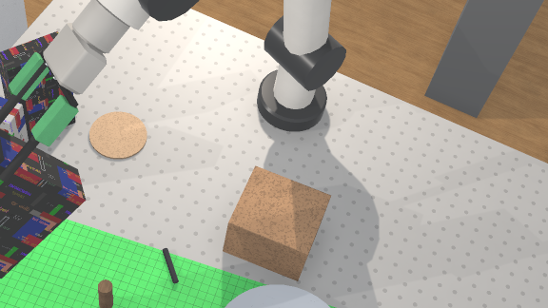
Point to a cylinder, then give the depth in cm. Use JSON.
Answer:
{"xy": [106, 295], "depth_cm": 117.2}

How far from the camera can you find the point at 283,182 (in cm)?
127.8

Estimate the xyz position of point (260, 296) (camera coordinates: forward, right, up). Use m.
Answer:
(1.245, -0.021, -0.212)

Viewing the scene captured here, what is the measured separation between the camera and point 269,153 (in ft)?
4.64

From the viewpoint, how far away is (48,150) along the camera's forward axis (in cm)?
135.6

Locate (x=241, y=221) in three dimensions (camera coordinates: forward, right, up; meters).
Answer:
(1.227, -0.048, -0.100)

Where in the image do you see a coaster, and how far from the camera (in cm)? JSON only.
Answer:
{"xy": [118, 135], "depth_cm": 138.7}

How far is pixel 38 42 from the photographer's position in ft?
4.06

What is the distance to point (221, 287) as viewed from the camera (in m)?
1.26

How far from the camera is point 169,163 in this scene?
4.511 ft

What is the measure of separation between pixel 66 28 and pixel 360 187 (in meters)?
0.62

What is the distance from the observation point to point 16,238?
3.347 feet

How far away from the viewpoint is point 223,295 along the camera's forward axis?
4.116 ft
